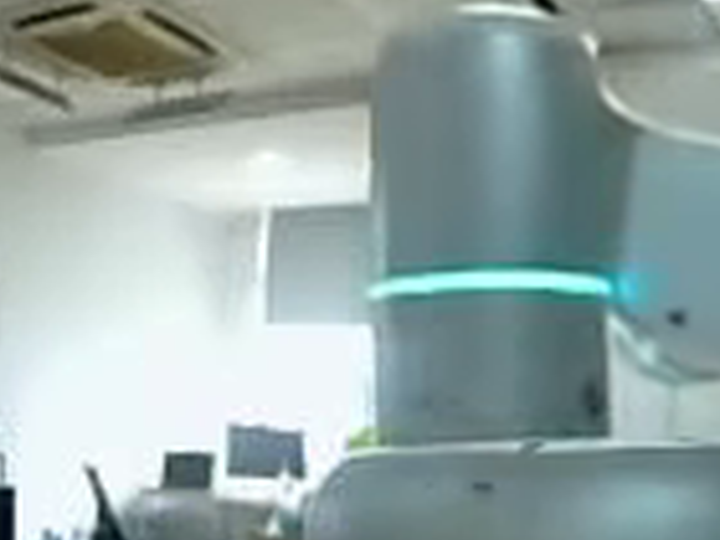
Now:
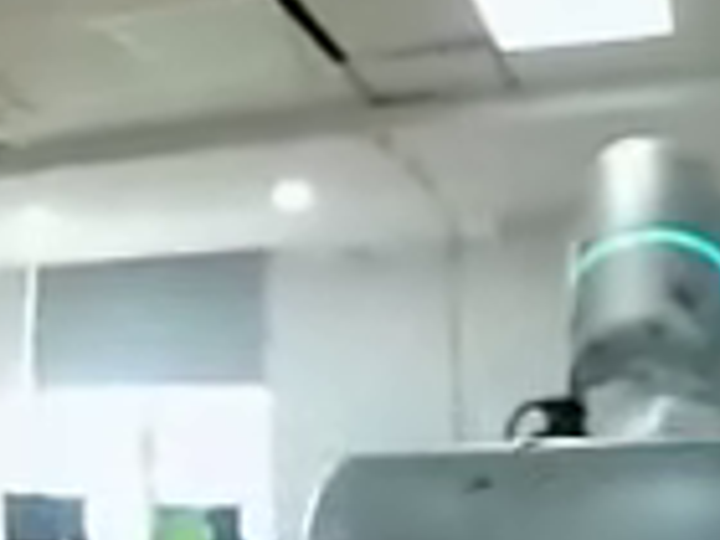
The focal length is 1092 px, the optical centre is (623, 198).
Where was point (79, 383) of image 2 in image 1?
[308, 320]
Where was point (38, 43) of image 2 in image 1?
out of view
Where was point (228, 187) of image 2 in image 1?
hidden
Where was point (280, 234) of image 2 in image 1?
hidden
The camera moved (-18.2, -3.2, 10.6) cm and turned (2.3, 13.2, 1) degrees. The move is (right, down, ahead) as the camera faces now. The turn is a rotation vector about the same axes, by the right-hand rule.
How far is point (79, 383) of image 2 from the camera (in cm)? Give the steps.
Match in image 1: (308, 320)
Lens distortion: too large to triangulate
Depth ~ 481.6 cm
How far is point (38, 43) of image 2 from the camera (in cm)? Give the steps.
Match in image 1: out of view, so can't triangulate
Depth ~ 334.7 cm
